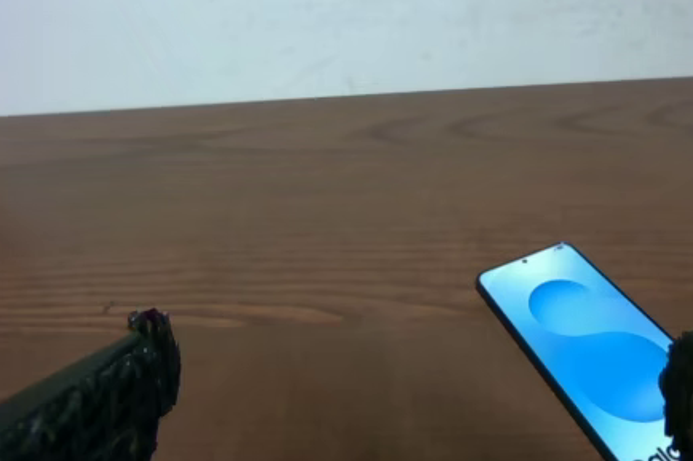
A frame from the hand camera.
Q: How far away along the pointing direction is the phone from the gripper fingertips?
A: About 148mm.
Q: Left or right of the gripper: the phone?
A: Right.
